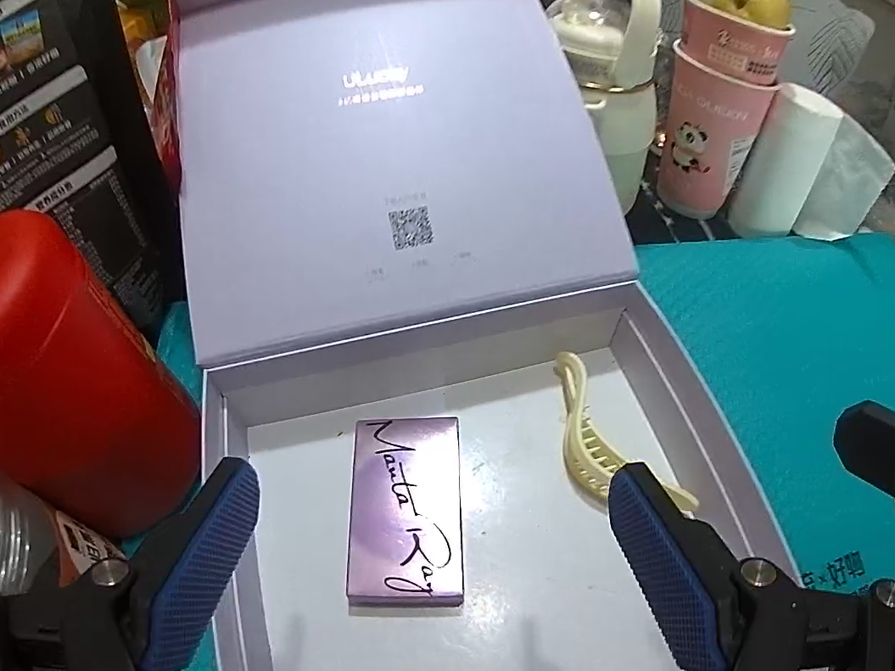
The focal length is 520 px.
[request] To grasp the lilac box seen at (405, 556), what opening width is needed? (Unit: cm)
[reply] 4.9 centimetres
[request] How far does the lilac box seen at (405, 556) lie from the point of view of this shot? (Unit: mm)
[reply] 208 millimetres
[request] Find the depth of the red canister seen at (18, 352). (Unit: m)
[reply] 0.141 metres
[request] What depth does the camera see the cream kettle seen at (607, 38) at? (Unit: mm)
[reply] 265 millimetres
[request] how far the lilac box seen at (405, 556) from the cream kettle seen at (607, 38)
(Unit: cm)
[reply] 30.0 centimetres
